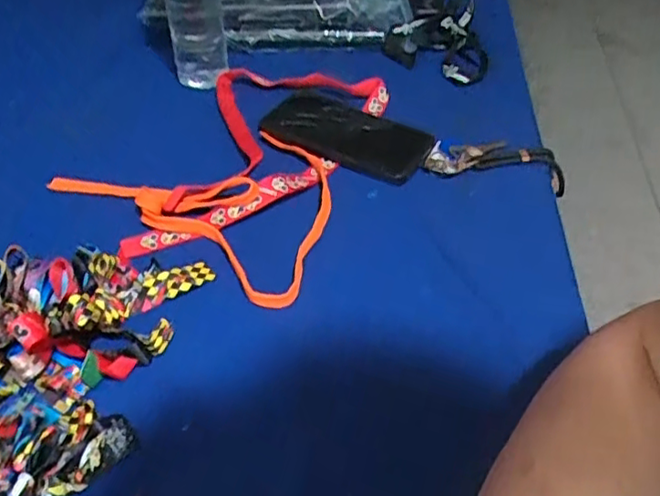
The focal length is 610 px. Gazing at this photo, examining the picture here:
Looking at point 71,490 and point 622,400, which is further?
point 71,490

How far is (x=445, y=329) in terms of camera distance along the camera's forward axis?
1.522ft

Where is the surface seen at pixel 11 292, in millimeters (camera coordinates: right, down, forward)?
(-218, 30, 418)

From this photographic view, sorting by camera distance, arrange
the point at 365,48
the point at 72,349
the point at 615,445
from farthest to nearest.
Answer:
the point at 365,48 → the point at 72,349 → the point at 615,445

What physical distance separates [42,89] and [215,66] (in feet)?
0.83

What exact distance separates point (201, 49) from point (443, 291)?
378 mm

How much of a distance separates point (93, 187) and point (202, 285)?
0.524ft

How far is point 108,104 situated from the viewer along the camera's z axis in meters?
0.76

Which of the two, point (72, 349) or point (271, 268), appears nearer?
point (72, 349)

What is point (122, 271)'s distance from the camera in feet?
1.52

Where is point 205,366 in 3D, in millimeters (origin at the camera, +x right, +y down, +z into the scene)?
(-90, 86, 443)

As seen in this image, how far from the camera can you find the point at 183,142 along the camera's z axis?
75.3 centimetres

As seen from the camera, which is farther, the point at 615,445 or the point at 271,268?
the point at 271,268

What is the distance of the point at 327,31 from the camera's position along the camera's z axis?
71.6 centimetres

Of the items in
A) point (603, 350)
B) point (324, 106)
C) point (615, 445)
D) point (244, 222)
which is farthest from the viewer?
point (324, 106)

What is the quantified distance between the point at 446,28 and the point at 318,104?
0.713 ft

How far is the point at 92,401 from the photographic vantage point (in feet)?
1.30

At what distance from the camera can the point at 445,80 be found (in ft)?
2.34

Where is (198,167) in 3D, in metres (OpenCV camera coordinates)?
(-0.166, -0.102, 0.768)

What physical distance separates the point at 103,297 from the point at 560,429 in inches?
12.18

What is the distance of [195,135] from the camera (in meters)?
0.74

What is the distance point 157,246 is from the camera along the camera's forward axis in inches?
19.53

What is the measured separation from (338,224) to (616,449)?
0.29m
